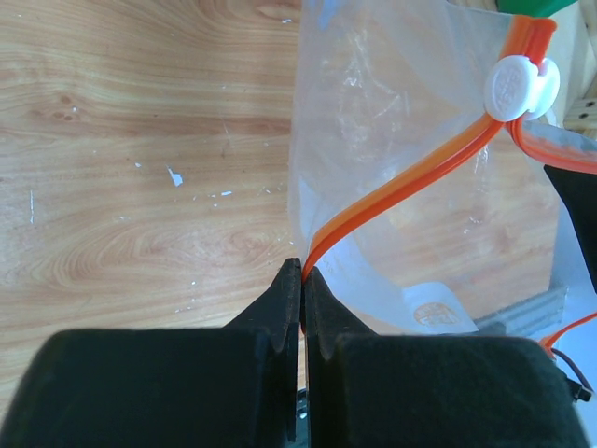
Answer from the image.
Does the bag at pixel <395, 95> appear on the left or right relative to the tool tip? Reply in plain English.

To bring the tool in line with the bag, nudge it right.

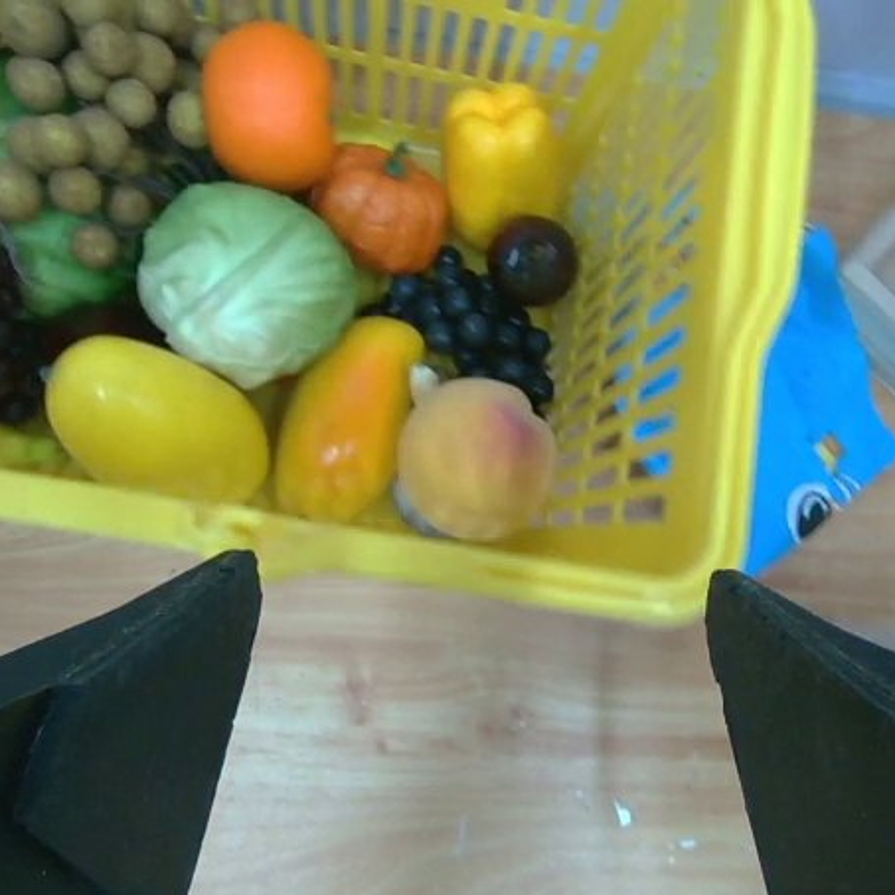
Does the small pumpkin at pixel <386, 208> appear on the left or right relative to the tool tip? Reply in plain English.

To bring the tool in line with the small pumpkin at pixel <386, 208>, nudge it left.

